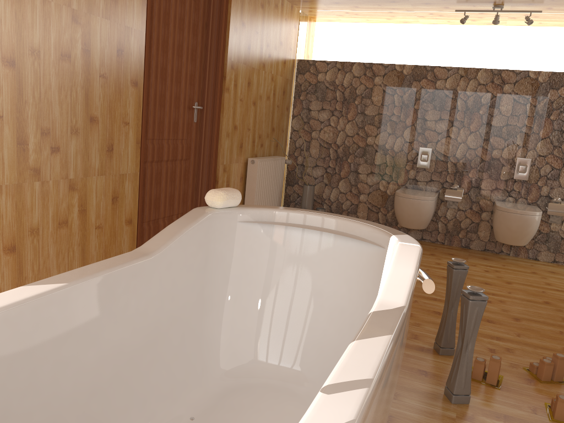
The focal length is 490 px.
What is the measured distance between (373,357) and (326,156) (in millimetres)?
4280

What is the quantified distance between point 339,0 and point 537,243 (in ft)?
9.56

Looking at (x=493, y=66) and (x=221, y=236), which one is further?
(x=493, y=66)

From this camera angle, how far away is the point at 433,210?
4508 millimetres

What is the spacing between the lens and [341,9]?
4844mm

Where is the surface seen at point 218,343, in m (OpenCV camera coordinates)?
(-0.25, 0.52, 1.91)

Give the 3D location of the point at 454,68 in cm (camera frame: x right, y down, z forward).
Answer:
(163, -135, 460)

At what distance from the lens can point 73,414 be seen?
4.16 feet

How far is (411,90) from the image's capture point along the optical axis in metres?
4.77

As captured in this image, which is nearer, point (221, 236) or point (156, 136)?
point (221, 236)

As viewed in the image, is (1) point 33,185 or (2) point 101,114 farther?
(2) point 101,114

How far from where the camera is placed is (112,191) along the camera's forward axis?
2831mm

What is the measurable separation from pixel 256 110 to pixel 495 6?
225 centimetres

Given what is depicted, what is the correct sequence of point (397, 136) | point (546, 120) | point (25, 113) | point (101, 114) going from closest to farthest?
point (25, 113), point (101, 114), point (546, 120), point (397, 136)

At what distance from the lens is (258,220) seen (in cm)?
201

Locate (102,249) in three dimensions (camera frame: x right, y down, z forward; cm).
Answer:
(-104, 22, 283)

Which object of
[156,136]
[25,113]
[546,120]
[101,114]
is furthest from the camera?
[546,120]

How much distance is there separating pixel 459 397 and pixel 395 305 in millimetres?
929

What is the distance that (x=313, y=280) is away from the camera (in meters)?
2.01

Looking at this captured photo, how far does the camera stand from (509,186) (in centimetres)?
457

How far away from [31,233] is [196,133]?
1.76 meters

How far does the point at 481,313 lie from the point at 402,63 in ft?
11.2

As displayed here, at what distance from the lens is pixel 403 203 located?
4468mm
